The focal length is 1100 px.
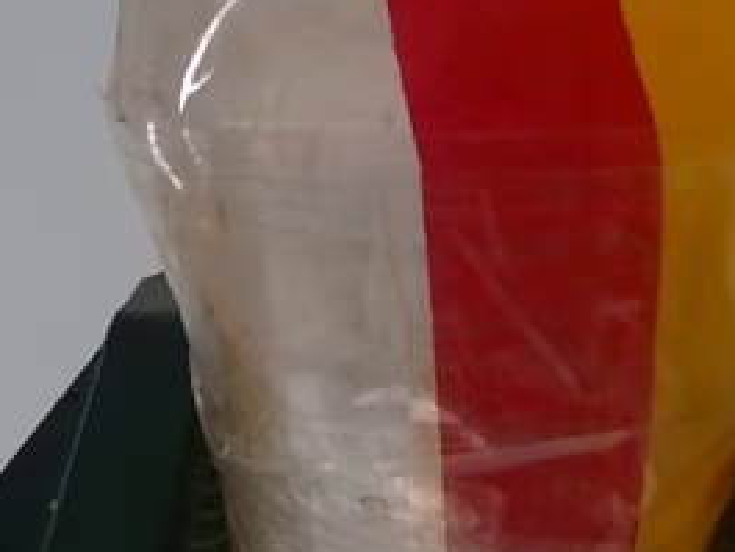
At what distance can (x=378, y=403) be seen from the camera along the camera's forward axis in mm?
63

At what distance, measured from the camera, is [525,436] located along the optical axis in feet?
0.205

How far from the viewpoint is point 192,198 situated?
0.201 ft

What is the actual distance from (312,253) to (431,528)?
19 mm

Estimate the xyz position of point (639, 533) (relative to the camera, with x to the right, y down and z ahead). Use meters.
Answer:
(0.017, 0.016, 0.068)

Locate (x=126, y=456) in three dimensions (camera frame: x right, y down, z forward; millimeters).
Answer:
(-14, 11, 65)

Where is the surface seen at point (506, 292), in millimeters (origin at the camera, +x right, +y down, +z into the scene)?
(7, 1, 58)

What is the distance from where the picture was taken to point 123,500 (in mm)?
63

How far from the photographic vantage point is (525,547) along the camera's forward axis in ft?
0.223

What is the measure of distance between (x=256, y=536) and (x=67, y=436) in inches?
0.57

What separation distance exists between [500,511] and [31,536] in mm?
27

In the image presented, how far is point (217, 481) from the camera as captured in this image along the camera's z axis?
0.072 meters

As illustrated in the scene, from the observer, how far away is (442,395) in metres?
0.061

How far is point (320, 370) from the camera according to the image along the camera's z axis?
63 mm

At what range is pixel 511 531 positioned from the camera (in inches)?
2.64

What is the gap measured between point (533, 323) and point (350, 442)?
0.014 m
